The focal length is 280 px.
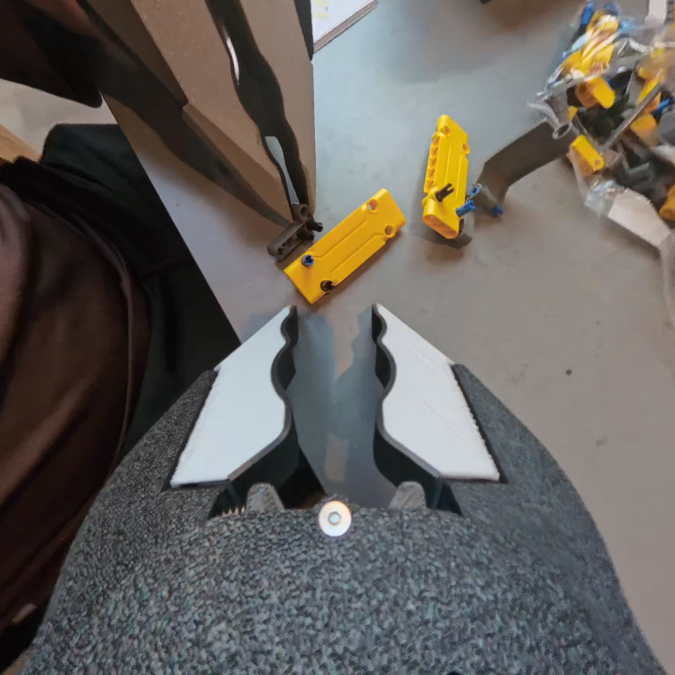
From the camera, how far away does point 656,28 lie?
0.158m

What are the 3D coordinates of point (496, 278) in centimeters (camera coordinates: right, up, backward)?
(9.1, 3.4, -16.3)

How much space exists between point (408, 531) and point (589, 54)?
10.29 inches

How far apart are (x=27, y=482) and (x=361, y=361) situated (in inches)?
7.87

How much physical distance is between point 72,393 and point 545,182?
0.322 meters

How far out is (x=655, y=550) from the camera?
0.138m

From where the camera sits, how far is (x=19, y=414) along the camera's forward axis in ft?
0.512

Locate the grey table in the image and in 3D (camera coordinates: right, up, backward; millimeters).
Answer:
(493, 328), at (87, 5, -158)

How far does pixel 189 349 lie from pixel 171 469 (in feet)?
0.646

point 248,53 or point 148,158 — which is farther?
point 148,158

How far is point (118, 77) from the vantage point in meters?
0.184

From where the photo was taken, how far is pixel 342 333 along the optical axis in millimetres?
157

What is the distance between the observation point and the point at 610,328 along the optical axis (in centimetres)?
15.8

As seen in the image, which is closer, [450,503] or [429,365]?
[450,503]

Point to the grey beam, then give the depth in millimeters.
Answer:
[288, 237], 155 millimeters

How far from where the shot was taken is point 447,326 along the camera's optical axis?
0.518ft

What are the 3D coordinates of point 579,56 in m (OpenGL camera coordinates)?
(0.143, 0.165, -0.167)

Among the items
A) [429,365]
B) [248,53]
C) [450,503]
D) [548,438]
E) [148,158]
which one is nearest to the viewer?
[450,503]

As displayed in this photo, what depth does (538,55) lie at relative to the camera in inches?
7.51
